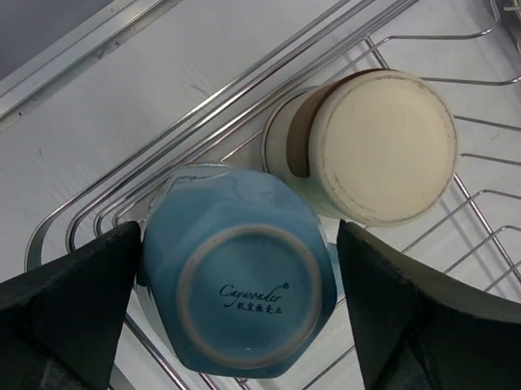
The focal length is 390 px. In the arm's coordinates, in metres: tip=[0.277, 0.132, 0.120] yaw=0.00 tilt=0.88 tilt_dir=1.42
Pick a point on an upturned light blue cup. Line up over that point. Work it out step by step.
Upturned light blue cup: at (242, 288)
Where the gripper would land: (235, 250)
Gap right in the image ≈ -0.002 m
Gap up in the image ≈ -0.008 m
Image right, in the arm's axes = (cos(yaw), sin(yaw)) = (cos(0.00), sin(0.00)) = (1.000, 0.000)
Image up, in the arm's axes = (-sin(yaw), cos(yaw)) = (0.000, 1.000)
Move = gap right * image right + gap up * image up = -0.002 * (1.000, 0.000) + (-0.008) * (0.000, 1.000) = (-0.002, -0.008) m
Goal = tip + move = (0.277, 0.132) + (-0.002, -0.008) = (0.275, 0.124) m
Distance to move = sqrt((-0.002)^2 + (-0.008)^2) = 0.008 m
Lined up before the move (within 0.02 m)? 0.008 < 0.02, so yes
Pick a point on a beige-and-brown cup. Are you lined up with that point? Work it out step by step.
Beige-and-brown cup: at (381, 148)
Where the gripper would land: (235, 250)
Gap right in the image ≈ 0.056 m
Gap up in the image ≈ 0.039 m
Image right, in the arm's axes = (cos(yaw), sin(yaw)) = (cos(0.00), sin(0.00)) = (1.000, 0.000)
Image up, in the arm's axes = (-sin(yaw), cos(yaw)) = (0.000, 1.000)
Move = gap right * image right + gap up * image up = 0.056 * (1.000, 0.000) + 0.039 * (0.000, 1.000) = (0.056, 0.039) m
Goal = tip + move = (0.277, 0.132) + (0.056, 0.039) = (0.333, 0.171) m
Distance to move = sqrt(0.056^2 + 0.039^2) = 0.068 m
Lined up (within 0.02 m)? 0.068 >= 0.02, so no
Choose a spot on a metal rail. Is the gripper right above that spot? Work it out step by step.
Metal rail: at (80, 40)
Where the gripper would land: (235, 250)
Gap right in the image ≈ -0.084 m
Gap up in the image ≈ 0.118 m
Image right, in the arm's axes = (cos(yaw), sin(yaw)) = (cos(0.00), sin(0.00)) = (1.000, 0.000)
Image up, in the arm's axes = (-sin(yaw), cos(yaw)) = (0.000, 1.000)
Move = gap right * image right + gap up * image up = -0.084 * (1.000, 0.000) + 0.118 * (0.000, 1.000) = (-0.084, 0.118) m
Goal = tip + move = (0.277, 0.132) + (-0.084, 0.118) = (0.193, 0.250) m
Distance to move = sqrt((-0.084)^2 + 0.118^2) = 0.145 m
Lined up (within 0.02 m)? 0.145 >= 0.02, so no
